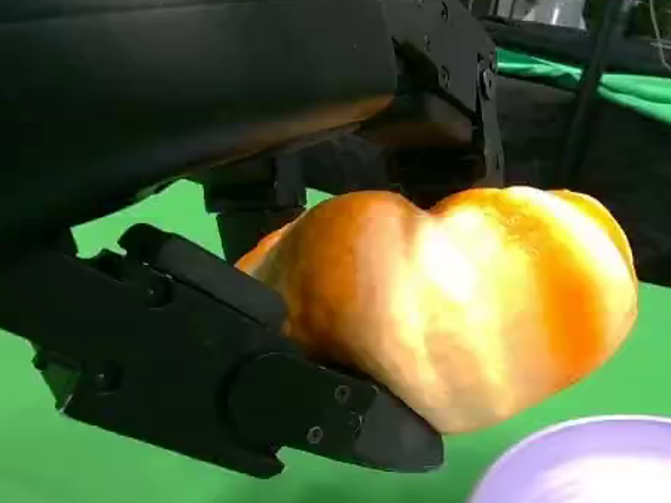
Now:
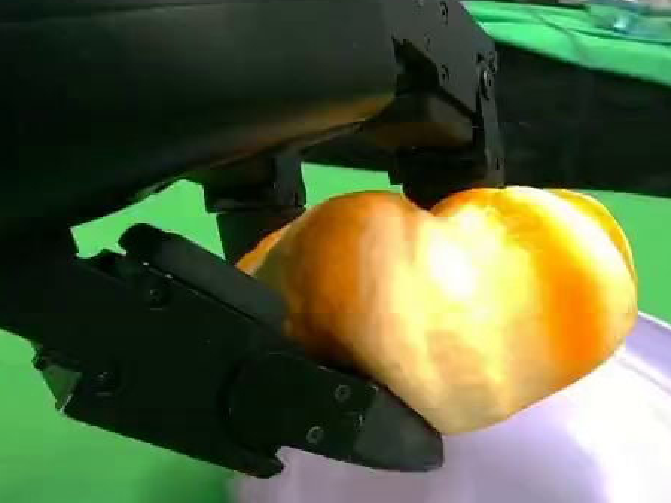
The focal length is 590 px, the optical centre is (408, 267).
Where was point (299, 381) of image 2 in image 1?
on the gripper
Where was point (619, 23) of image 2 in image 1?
out of view
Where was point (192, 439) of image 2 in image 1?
on the gripper
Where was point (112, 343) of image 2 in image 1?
on the gripper
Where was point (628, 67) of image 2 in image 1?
out of view
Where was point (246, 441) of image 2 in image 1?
on the gripper
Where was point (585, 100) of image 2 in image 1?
out of view
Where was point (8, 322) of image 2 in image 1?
on the gripper
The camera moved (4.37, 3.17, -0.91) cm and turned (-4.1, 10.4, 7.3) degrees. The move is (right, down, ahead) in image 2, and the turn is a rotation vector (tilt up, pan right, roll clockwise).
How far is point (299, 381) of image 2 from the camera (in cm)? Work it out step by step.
In image 1: it moves with the camera, so can't triangulate
Depth by eye ≈ 9.4 cm
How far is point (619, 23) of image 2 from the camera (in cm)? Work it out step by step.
In image 1: out of view, so can't triangulate
Depth by eye ≈ 92.4 cm
